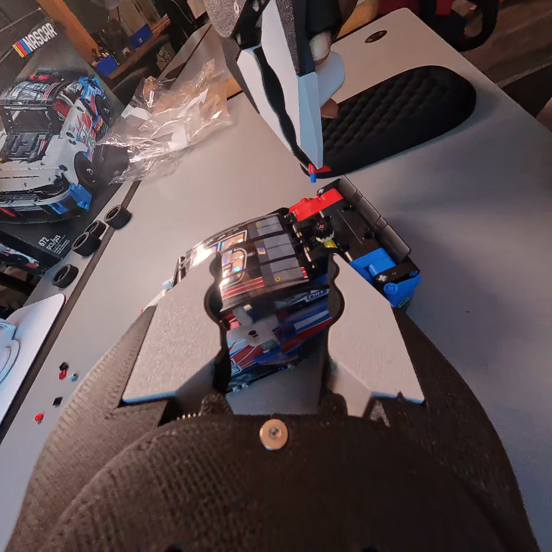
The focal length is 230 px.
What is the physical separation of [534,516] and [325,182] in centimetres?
28.0

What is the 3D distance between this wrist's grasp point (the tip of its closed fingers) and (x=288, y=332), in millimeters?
52

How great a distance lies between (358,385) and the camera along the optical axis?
0.064 metres

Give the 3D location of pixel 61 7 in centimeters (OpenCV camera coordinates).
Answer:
(-241.8, -302.4, 260.9)

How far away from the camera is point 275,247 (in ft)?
0.524

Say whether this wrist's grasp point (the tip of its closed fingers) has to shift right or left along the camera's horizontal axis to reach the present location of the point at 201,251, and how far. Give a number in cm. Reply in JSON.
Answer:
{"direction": "left", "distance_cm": 5.8}

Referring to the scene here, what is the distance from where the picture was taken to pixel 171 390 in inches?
2.45

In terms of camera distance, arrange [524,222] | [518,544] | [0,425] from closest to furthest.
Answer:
[518,544] < [524,222] < [0,425]

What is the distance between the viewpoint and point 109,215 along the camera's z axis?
43.8 centimetres

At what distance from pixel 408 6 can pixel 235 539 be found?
117.8 cm

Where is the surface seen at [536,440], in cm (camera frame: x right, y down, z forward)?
(12.7, 8.0, 11.2)

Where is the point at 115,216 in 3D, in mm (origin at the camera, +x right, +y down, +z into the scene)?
(-290, -107, 420)

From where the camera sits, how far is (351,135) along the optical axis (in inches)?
10.30

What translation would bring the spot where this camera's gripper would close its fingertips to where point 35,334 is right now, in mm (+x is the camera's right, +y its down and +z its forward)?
(-367, 103, 200)

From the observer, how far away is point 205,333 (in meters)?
0.079

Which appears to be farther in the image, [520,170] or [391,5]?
[391,5]

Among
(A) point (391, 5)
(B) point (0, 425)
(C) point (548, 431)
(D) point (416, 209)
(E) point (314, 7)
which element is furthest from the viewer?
(A) point (391, 5)

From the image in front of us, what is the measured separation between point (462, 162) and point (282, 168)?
0.657ft

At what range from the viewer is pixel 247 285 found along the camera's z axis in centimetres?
14.4

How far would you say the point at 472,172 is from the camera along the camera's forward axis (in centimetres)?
20.0

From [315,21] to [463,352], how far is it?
0.729 feet

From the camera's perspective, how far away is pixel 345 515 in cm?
4.0

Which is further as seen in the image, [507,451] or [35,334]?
[35,334]

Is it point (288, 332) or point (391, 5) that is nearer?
point (288, 332)

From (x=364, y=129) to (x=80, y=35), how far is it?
14.503 ft

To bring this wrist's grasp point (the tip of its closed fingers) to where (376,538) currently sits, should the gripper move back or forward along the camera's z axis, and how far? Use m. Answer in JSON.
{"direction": "back", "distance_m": 0.115}

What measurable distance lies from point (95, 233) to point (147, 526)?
0.540m
